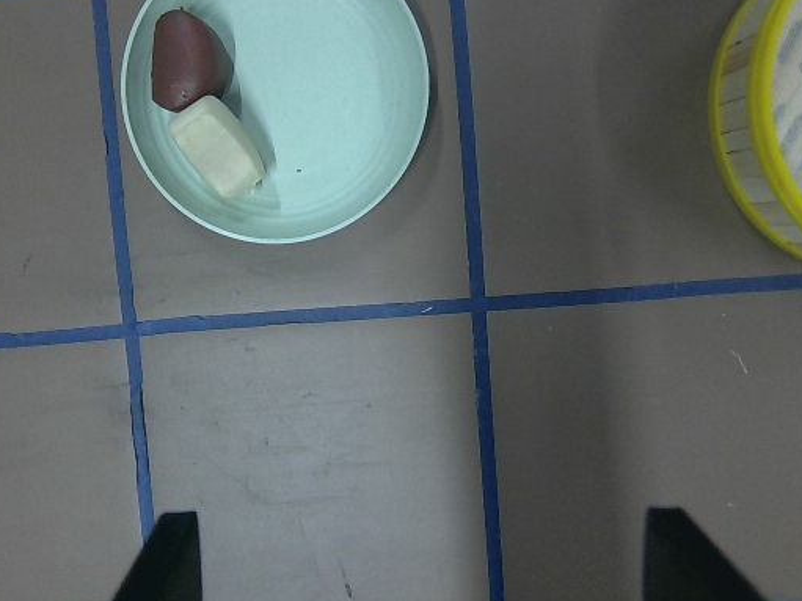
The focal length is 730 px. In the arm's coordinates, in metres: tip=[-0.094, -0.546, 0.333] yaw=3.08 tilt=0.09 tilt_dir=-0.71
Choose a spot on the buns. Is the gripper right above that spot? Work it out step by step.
Buns: pixel (218, 146)
Going straight down, the gripper lands at: (415, 325)
Error right in the image ≈ -0.121 m
Error up in the image ≈ 0.118 m
Image right, in the arm's axes = (cos(yaw), sin(yaw)) = (cos(3.08), sin(3.08)) = (-0.998, 0.062)
Image up, in the arm's axes = (-sin(yaw), cos(yaw)) = (-0.062, -0.998)
Move = error right × image right + error up × image up = -0.121 × (-0.998, 0.062) + 0.118 × (-0.062, -0.998) = (0.113, -0.125) m
New position = tip + move = (-0.094, -0.546) + (0.113, -0.125) = (0.019, -0.671) m
Distance to move = √(0.113² + (-0.125)²) = 0.169 m
Lined up (within 0.02 m)? 0.169 ≥ 0.02, so no
